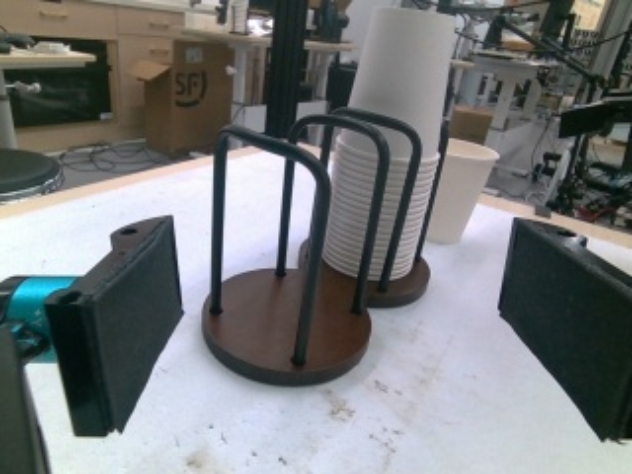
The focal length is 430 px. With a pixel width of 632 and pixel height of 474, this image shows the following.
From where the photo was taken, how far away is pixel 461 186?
1.314 ft

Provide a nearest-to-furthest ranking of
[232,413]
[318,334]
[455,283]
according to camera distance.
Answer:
[232,413] → [318,334] → [455,283]

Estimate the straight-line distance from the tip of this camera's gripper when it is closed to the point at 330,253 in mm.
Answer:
216

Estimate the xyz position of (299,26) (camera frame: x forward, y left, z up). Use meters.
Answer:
(1.352, 0.054, 0.669)

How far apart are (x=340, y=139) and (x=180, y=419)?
206mm

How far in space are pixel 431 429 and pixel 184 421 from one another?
0.12 m

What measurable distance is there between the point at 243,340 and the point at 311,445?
0.07 m

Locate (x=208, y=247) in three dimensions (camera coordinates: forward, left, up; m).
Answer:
(0.361, 0.092, -0.009)

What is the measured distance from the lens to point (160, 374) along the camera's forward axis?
8.85 inches

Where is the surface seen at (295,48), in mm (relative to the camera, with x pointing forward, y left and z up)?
(1377, 68, 610)

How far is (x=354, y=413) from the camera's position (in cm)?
22.0

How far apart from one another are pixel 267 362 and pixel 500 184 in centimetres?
317.6

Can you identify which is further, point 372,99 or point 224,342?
point 372,99

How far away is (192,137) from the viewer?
249.1 cm

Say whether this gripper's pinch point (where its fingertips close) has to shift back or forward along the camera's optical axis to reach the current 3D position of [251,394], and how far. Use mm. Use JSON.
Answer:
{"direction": "forward", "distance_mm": 109}

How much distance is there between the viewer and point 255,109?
2234 millimetres

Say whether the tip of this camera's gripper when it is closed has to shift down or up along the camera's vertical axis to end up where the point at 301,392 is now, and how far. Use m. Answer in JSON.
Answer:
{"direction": "down", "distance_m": 0.076}

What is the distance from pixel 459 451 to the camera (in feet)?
0.68

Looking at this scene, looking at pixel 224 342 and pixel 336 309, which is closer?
pixel 224 342

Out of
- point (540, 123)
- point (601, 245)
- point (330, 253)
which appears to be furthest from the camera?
point (540, 123)

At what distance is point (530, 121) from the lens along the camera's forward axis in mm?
3361

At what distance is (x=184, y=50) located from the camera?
89.11 inches

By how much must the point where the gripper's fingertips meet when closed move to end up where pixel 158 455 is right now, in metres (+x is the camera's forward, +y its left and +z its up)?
(0.070, 0.075, -0.089)

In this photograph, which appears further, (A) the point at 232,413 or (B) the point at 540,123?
(B) the point at 540,123

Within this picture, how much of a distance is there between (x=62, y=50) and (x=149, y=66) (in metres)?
1.13

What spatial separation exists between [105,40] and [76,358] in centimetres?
273.0

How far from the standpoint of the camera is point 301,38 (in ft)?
4.53
